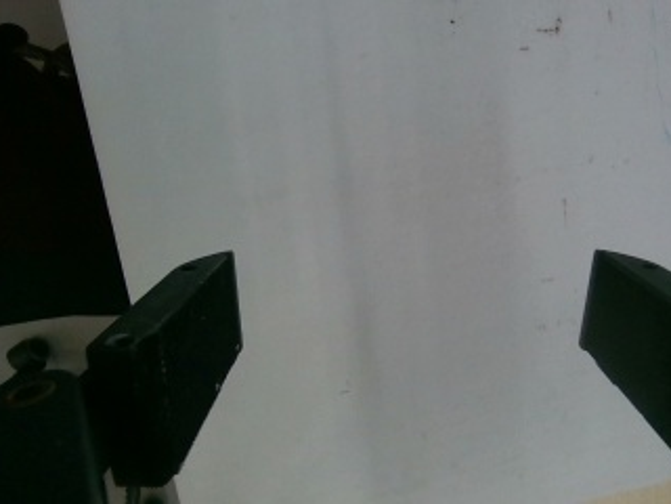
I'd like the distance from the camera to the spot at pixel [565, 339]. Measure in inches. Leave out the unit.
10.1

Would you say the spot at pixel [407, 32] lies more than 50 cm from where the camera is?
nope

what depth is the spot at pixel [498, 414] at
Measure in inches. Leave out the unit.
10.3

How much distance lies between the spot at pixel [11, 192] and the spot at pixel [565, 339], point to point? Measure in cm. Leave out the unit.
39.3

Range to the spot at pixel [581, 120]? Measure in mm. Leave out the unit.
241

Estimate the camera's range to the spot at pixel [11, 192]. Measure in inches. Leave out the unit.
13.7

